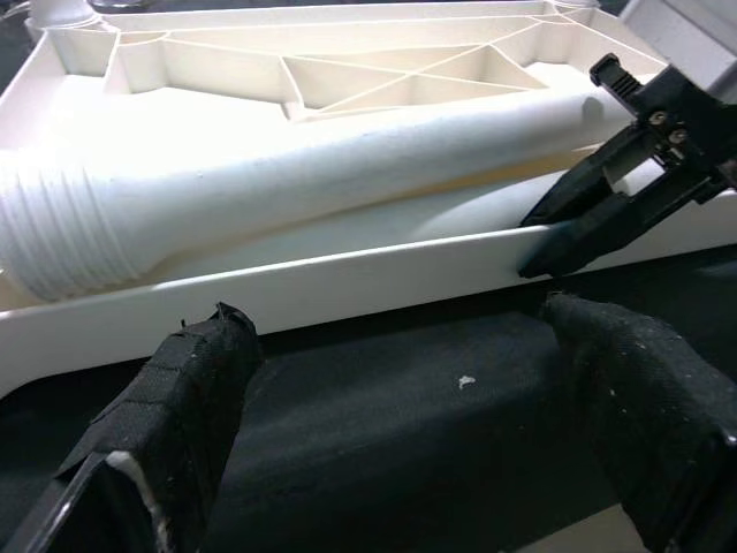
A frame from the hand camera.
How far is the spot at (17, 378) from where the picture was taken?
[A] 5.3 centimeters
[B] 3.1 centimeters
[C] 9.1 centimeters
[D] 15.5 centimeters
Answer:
D
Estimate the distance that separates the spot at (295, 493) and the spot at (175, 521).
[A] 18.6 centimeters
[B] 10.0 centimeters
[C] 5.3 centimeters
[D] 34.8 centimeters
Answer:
B
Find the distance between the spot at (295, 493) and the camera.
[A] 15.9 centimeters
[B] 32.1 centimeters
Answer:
A
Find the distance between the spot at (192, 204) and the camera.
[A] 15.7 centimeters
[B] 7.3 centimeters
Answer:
A
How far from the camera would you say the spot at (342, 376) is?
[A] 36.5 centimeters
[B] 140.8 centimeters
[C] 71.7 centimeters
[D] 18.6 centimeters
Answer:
D
